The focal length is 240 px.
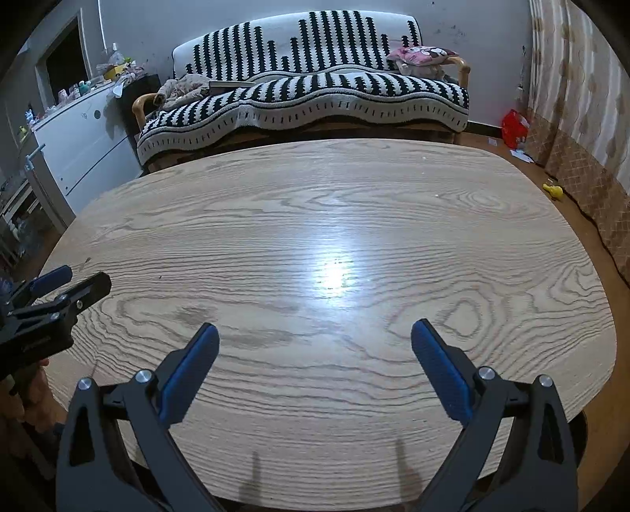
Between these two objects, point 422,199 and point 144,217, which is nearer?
point 422,199

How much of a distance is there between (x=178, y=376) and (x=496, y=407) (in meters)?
0.106

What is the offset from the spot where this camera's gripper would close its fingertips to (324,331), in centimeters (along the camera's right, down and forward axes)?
(0.6, 2.6, 6.8)

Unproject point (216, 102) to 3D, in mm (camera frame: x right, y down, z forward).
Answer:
(-442, -687, 842)

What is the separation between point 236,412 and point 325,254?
6.90 inches

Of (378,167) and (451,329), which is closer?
(451,329)

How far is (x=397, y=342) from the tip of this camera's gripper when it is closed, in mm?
92

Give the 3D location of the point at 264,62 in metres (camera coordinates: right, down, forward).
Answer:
(-0.311, -1.156, 1.058)

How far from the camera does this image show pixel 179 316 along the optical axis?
0.216 metres

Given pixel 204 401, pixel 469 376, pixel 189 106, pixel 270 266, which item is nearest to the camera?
pixel 469 376

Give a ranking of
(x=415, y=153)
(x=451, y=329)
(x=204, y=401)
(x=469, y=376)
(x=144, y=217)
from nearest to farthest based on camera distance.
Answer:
(x=469, y=376) → (x=204, y=401) → (x=451, y=329) → (x=144, y=217) → (x=415, y=153)

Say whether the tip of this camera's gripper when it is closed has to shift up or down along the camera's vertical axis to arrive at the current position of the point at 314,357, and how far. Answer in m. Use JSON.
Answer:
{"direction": "down", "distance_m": 0.044}

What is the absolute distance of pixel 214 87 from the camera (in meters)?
0.904

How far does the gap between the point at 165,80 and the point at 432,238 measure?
2.037 m

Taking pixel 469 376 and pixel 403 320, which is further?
pixel 403 320

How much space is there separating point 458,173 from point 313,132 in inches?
29.59

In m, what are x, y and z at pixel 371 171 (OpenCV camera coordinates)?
(0.087, -0.134, 0.354)

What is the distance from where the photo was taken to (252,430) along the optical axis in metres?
0.145

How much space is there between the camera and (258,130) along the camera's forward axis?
90.2 centimetres

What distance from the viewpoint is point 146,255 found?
0.283m

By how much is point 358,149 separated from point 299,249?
259mm

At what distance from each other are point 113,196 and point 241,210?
456 millimetres

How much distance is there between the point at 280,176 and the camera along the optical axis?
366 mm

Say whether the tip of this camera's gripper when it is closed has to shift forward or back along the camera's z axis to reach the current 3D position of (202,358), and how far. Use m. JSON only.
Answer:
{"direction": "back", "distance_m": 0.040}

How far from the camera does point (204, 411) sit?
0.507 feet

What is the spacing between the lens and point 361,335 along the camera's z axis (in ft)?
0.627
